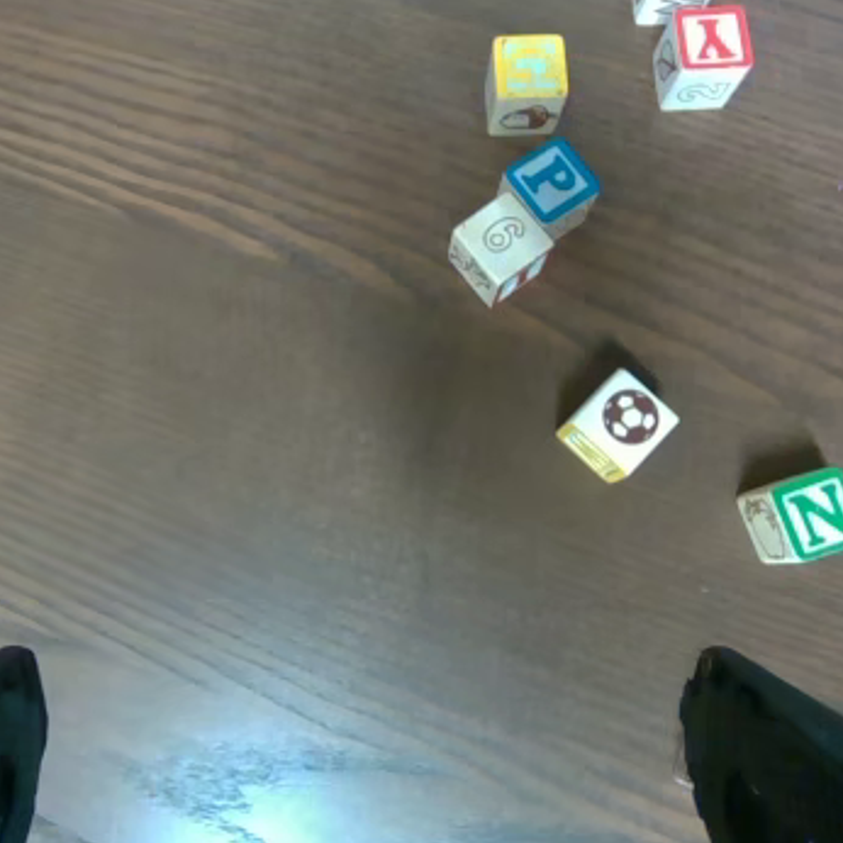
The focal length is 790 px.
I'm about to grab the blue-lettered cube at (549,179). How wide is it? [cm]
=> 4 centimetres
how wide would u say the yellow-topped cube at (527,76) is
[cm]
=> 3 centimetres
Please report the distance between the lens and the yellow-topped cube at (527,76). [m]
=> 0.34 metres
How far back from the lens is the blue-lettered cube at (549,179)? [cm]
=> 33 centimetres
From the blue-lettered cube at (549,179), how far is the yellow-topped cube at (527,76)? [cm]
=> 5 centimetres
